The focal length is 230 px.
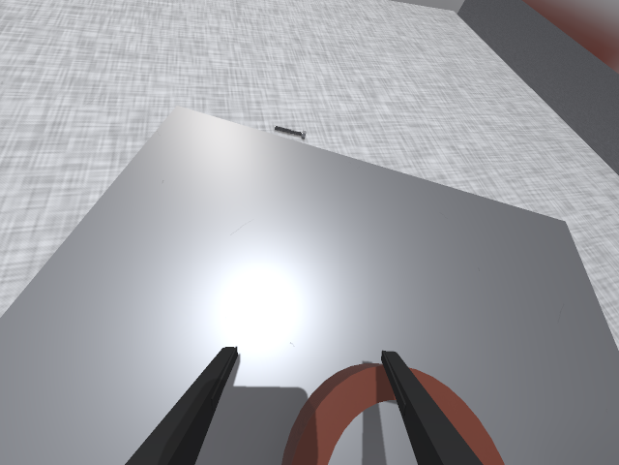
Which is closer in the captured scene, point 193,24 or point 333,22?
point 193,24

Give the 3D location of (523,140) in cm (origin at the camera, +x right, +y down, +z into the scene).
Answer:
(27.2, -11.6, 29.1)

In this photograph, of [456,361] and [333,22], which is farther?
[333,22]

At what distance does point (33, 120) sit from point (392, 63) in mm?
390

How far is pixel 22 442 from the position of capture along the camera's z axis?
100 millimetres

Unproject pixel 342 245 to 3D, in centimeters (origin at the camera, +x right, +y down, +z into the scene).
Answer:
(2.5, 1.0, 17.4)

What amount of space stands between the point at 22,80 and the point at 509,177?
1.530ft

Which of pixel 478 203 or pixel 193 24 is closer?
pixel 478 203

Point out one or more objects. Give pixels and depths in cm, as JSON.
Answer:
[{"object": "bolt", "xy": [291, 131], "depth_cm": 21.6}]

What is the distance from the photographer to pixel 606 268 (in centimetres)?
21.4

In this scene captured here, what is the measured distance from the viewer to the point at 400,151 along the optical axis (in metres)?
0.238

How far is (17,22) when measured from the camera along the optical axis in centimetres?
22.2

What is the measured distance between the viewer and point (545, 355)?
16.3 centimetres

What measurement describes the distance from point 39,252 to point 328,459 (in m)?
0.192

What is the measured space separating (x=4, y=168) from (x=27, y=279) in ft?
0.291

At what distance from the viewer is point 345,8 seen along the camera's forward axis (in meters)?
0.382

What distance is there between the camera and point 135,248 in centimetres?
14.6

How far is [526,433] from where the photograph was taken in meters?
0.138
